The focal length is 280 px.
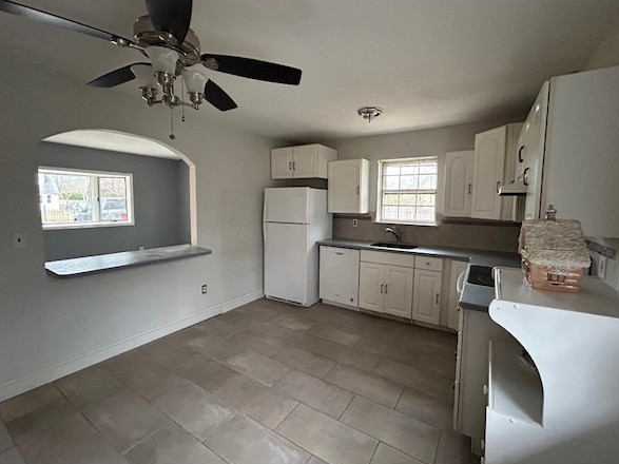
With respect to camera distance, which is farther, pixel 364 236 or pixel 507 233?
pixel 364 236

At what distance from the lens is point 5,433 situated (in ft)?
5.97

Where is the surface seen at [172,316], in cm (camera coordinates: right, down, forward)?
(-150, 93, 319)

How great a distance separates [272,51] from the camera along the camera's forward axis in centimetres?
180

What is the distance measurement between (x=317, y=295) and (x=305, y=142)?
2.39 metres

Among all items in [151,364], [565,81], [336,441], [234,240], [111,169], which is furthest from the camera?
[111,169]

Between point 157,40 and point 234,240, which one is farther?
point 234,240

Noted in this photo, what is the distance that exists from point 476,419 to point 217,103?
249 centimetres

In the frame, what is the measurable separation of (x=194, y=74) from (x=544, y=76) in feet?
7.97

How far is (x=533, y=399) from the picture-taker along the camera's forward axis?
3.55 feet

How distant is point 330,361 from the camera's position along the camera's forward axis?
257 cm

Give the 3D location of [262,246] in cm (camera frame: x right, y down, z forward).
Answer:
(-70, 21, 426)

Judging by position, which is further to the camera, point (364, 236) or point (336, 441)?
point (364, 236)

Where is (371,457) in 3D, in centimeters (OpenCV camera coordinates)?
(36, 127, 160)

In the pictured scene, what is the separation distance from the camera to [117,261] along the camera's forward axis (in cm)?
275

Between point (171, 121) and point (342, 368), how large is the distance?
2.90 metres

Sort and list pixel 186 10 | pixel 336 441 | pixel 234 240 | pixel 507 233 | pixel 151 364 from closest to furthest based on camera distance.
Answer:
pixel 186 10 → pixel 336 441 → pixel 151 364 → pixel 507 233 → pixel 234 240

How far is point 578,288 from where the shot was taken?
1027 millimetres

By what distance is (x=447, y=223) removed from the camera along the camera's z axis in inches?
138

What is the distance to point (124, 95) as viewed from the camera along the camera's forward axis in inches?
103

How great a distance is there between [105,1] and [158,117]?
1.56 m

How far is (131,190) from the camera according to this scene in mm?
5786

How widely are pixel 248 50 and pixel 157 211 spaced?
17.7ft
